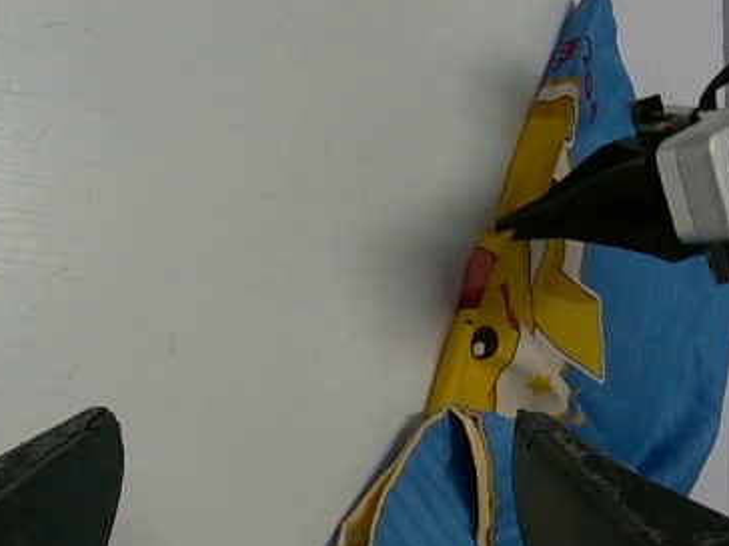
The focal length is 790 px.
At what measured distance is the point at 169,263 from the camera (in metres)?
0.291

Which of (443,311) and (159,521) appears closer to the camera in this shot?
(159,521)

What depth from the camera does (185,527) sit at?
28.6 centimetres

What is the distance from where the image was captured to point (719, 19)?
31.48 inches

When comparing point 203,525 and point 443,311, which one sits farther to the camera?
point 443,311

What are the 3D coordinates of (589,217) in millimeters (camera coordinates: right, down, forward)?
(113, -28, 402)

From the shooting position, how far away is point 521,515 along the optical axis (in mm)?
138

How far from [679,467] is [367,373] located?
14.34 inches

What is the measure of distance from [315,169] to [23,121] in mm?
133

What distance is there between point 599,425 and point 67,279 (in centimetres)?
39.5

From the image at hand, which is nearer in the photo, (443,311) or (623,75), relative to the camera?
(443,311)

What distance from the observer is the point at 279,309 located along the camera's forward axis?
33.0 centimetres

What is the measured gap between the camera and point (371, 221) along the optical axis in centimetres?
37.8

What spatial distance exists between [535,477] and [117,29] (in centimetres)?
22.8

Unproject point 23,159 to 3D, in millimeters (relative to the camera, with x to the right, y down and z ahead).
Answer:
(-110, -37, 253)

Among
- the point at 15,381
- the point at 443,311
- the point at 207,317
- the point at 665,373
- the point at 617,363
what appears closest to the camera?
the point at 15,381

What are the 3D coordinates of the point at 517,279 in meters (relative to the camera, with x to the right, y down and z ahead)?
(0.090, 0.004, 0.468)

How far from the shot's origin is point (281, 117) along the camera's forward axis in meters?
0.340

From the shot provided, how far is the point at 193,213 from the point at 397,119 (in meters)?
0.138

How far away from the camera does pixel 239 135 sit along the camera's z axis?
0.321 m

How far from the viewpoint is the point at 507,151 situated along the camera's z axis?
47.6cm

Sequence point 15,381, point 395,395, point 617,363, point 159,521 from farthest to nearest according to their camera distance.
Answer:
point 617,363 → point 395,395 → point 159,521 → point 15,381

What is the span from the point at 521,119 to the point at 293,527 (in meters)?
0.289
